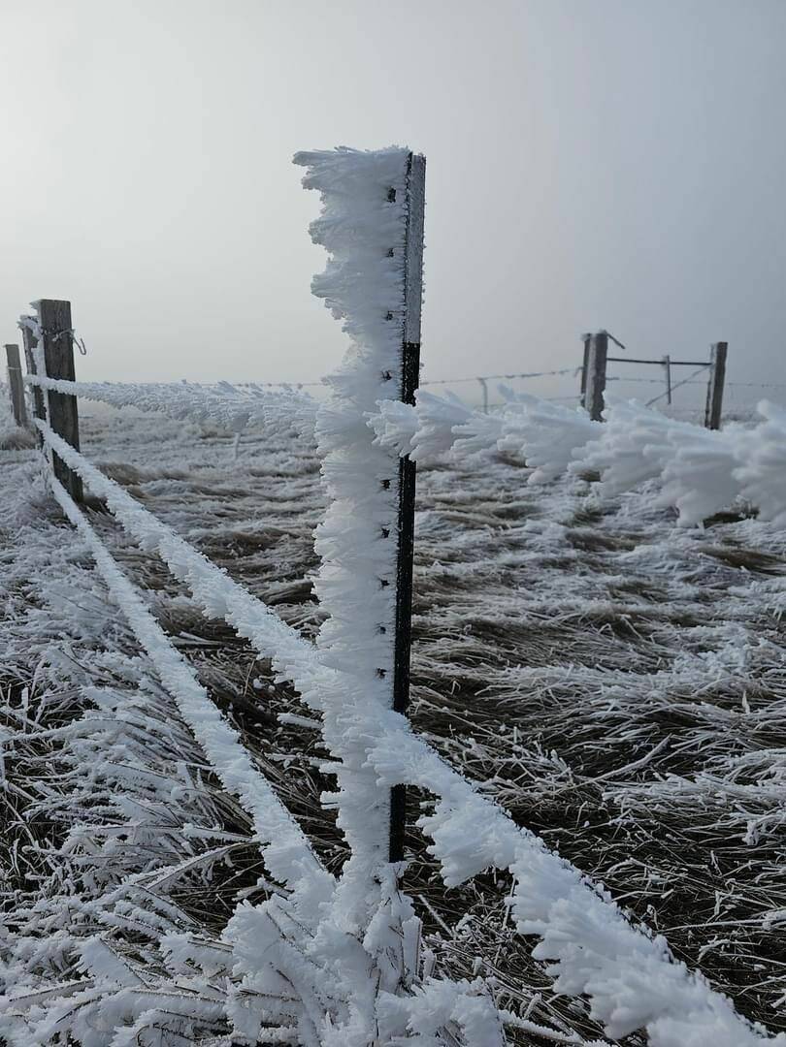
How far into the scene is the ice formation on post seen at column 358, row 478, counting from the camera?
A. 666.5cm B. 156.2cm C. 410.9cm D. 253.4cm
B. 156.2cm
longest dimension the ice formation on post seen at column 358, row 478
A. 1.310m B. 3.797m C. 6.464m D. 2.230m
A. 1.310m
